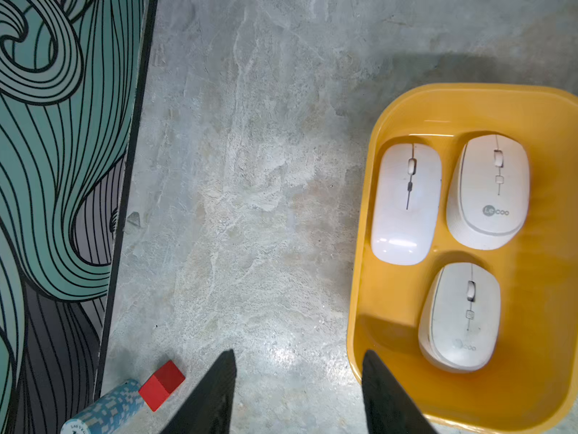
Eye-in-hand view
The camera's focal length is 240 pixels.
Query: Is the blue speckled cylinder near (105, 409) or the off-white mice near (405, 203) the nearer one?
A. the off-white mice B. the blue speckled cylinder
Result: A
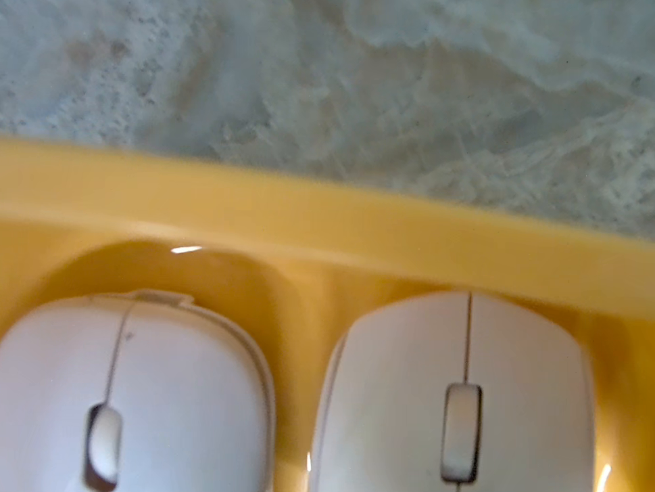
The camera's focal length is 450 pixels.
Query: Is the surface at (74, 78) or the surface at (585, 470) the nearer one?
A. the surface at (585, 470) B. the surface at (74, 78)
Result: A
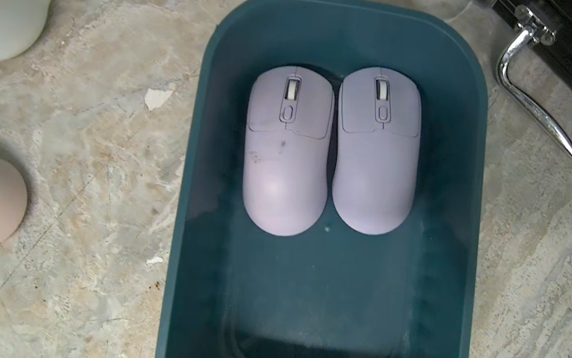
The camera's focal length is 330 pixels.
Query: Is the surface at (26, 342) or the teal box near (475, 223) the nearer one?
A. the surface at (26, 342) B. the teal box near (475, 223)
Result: B
